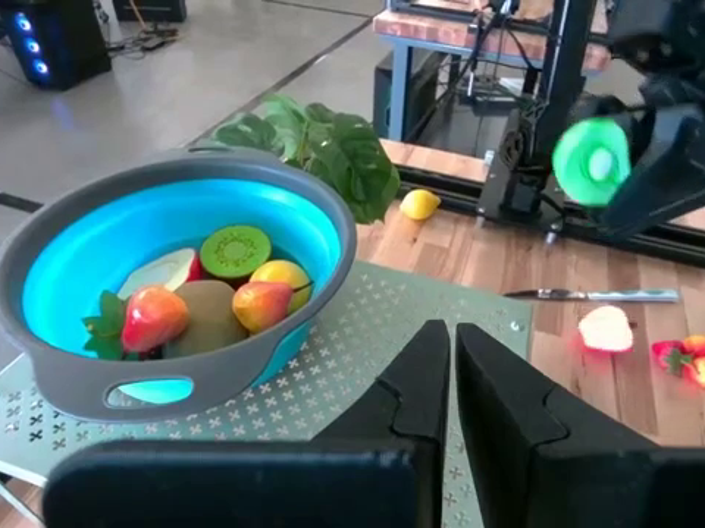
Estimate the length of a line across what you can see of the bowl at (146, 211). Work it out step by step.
Physical size ≈ 18.7 cm
Opposite edges: (28, 353), (343, 202)
Apparent size = √((343 - 28)² + (353 - 202)²) = 349 px
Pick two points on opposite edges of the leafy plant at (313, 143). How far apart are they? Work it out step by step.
Physical size ≈ 14.5 cm
Opposite edges: (265, 116), (396, 191)
Apparent size = √((396 - 265)² + (191 - 116)²) = 151 px
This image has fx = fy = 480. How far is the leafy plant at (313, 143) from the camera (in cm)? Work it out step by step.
Depth = focal length × physical size / apparent size = 480 × 14.5 / 151 = 46.1 cm
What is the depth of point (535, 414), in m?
0.065
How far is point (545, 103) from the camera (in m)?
0.620
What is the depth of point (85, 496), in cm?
3.6
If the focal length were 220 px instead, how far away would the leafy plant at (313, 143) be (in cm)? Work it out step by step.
Depth = focal length × physical size / apparent size = 220 × 14.5 / 151 = 21.1 cm
